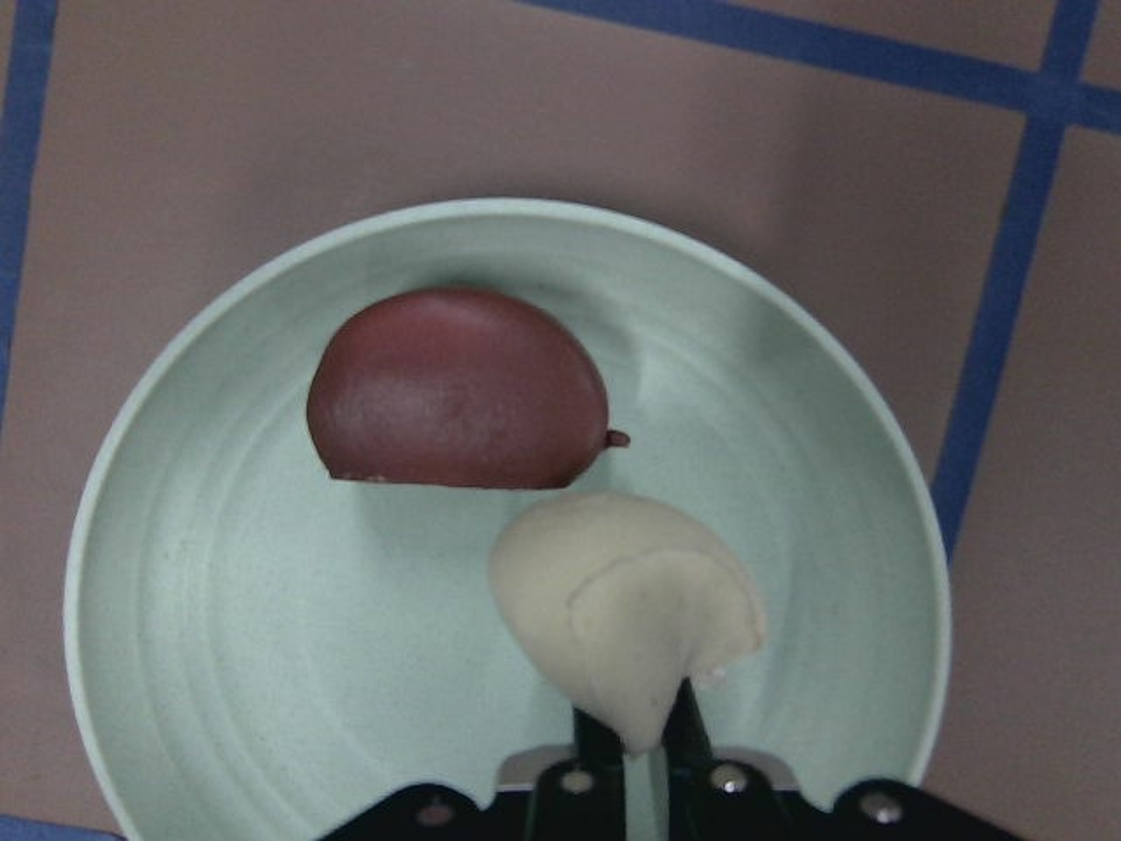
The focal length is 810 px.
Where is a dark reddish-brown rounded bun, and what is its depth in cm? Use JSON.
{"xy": [442, 386], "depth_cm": 16.2}
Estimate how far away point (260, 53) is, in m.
0.192
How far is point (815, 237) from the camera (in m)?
0.197
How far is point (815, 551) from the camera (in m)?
0.197
